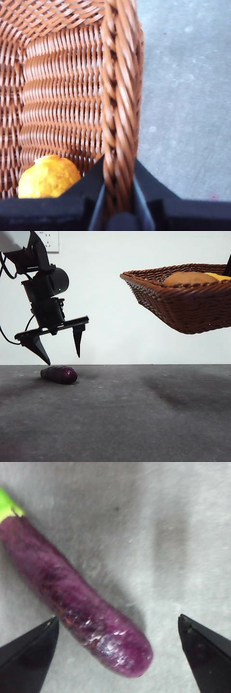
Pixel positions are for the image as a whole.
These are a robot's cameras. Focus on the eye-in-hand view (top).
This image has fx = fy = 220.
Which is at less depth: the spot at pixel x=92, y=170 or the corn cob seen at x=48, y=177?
the spot at pixel x=92, y=170

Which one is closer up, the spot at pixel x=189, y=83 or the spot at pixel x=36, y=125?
the spot at pixel x=36, y=125

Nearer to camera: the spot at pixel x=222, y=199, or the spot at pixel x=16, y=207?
the spot at pixel x=16, y=207

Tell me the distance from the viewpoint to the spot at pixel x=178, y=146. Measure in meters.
0.316 meters

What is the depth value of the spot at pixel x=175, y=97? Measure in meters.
0.339 meters

